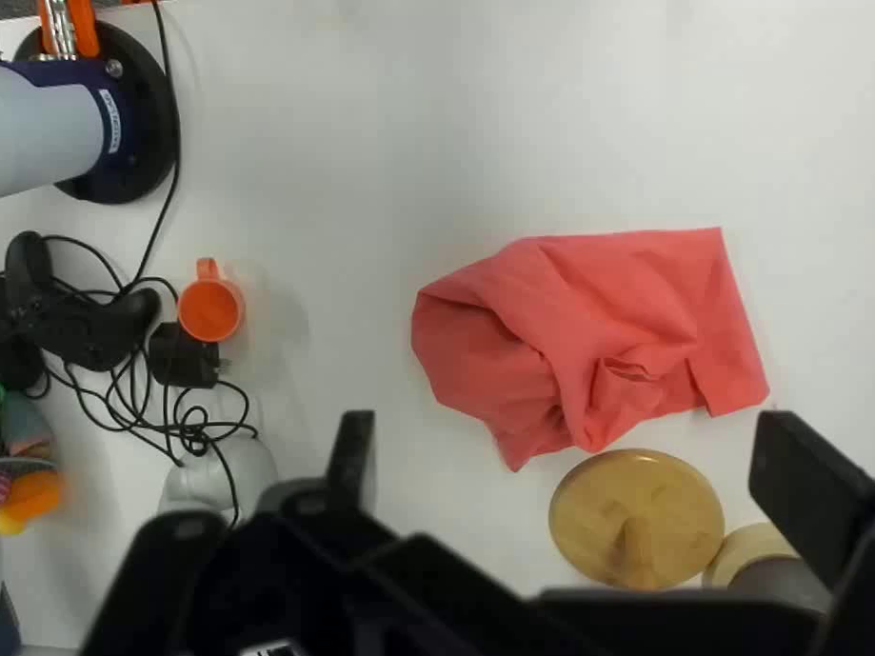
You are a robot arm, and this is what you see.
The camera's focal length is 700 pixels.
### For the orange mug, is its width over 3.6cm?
yes

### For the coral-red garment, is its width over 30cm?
no

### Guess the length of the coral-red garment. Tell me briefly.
Roughly 26.6cm at its longest.

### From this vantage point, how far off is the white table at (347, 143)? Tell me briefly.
Somewhere near 61.0cm.

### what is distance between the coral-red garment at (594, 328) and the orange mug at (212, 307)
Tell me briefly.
It comes to 35.7cm.

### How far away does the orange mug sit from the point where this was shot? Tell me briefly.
Roughly 66.5cm from the viewpoint.

